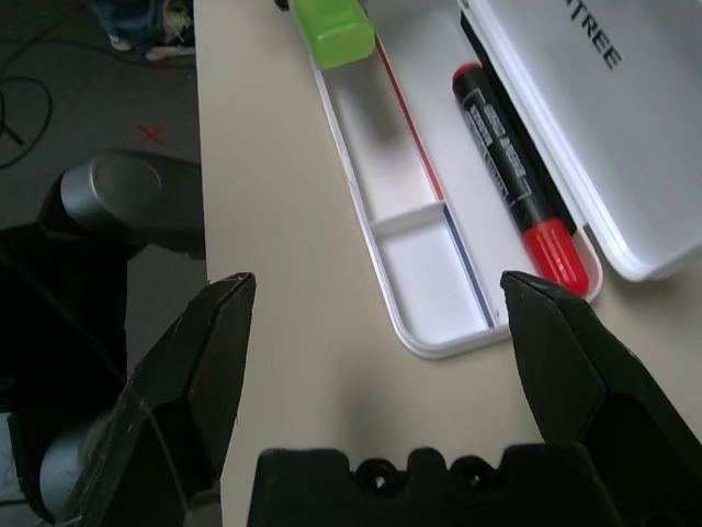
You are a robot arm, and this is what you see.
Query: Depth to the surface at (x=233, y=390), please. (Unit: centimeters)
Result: Estimated at 10.1 centimeters.
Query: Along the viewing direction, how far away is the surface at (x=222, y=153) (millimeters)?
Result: Its depth is about 238 millimeters.
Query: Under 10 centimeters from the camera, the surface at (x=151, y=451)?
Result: yes
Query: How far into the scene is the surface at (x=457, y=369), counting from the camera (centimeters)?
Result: Estimated at 17.9 centimeters.
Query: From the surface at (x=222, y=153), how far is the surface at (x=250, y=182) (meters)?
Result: They're about 0.027 meters apart.
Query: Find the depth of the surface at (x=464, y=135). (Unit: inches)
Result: That's 8.3 inches.
